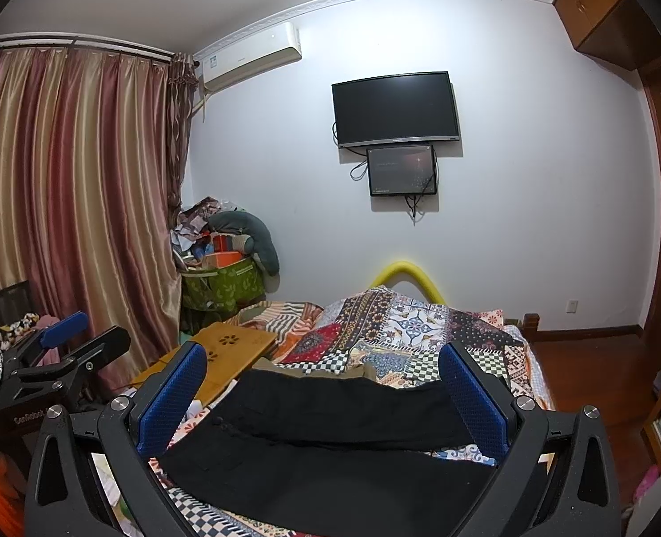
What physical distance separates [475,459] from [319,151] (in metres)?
1.755

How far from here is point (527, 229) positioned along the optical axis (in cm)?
133.9

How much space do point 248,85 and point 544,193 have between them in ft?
7.186

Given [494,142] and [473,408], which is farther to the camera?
[494,142]

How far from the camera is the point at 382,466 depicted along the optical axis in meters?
0.343

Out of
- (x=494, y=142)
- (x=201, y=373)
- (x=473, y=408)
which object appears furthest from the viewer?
(x=494, y=142)

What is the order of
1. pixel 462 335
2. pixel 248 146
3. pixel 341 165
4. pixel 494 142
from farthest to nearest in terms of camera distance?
pixel 248 146 > pixel 341 165 > pixel 494 142 > pixel 462 335

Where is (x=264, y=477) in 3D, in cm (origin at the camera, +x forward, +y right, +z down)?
(33.3, -10.0, 33.0)

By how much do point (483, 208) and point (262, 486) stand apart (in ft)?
5.368

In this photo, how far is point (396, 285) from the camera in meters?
1.718

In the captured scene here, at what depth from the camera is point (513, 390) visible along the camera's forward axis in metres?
0.491

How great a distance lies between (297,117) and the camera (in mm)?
1664

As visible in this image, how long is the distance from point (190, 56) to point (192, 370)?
2776 millimetres

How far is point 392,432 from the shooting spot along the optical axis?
414mm

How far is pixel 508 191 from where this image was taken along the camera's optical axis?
132.7 cm

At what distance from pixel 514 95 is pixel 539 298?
1279 millimetres

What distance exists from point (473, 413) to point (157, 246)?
79.58 inches

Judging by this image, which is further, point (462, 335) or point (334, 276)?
point (334, 276)

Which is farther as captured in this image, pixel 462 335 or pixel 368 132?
pixel 368 132

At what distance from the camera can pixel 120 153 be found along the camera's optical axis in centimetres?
133.6

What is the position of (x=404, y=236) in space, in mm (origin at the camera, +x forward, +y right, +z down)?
(1637, 449, -192)

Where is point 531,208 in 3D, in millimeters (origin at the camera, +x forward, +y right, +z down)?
(1296, 1206, -355)

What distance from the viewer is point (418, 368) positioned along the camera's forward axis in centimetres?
61.1
